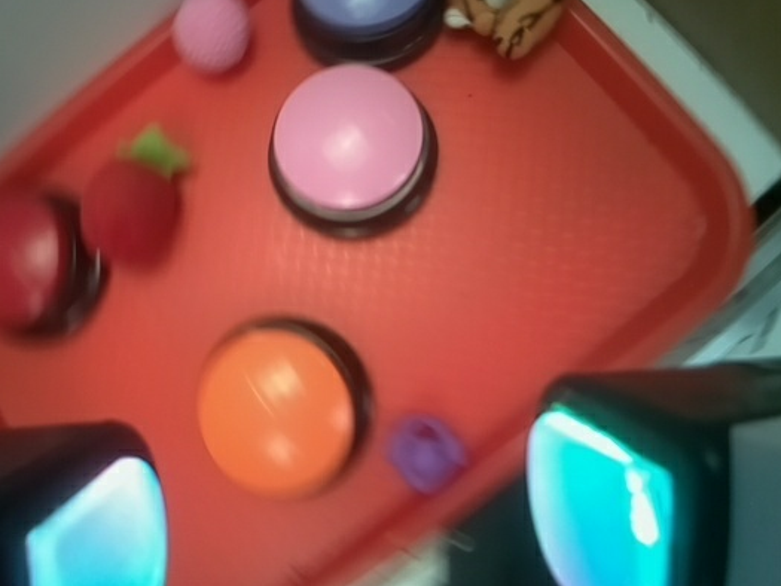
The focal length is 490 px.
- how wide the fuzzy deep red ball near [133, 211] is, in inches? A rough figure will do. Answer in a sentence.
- Side to side, the width of the fuzzy deep red ball near [133, 211] is about 2 in.
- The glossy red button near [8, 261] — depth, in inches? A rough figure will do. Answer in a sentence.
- From where the picture was taken, the glossy red button near [8, 261] is about 10 in away.
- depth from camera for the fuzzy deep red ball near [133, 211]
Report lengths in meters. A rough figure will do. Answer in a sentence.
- The camera is separated from the fuzzy deep red ball near [133, 211] by 0.24 m.
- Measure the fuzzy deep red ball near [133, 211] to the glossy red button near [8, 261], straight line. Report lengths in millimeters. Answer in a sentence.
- As the crow flies, the fuzzy deep red ball near [133, 211] to the glossy red button near [8, 261] is 76 mm.
